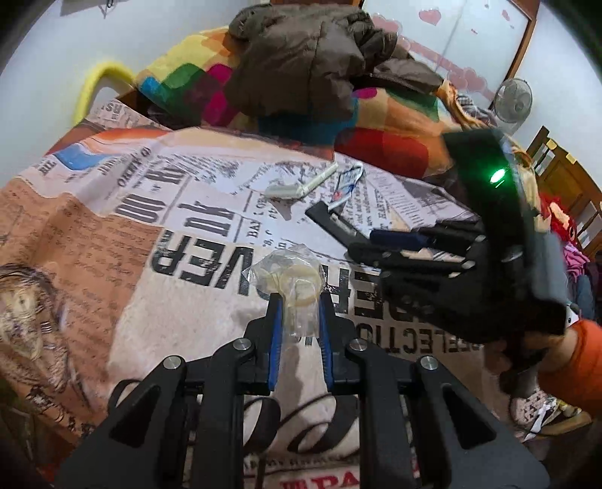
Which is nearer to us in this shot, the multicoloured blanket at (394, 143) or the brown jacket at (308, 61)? brown jacket
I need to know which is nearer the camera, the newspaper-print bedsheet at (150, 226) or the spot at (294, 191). newspaper-print bedsheet at (150, 226)
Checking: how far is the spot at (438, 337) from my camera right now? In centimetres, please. 17.3
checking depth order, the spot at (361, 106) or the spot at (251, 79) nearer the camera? spot at (251, 79)
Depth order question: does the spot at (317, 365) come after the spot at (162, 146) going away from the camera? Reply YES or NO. NO
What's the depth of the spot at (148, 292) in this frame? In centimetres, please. 14.6
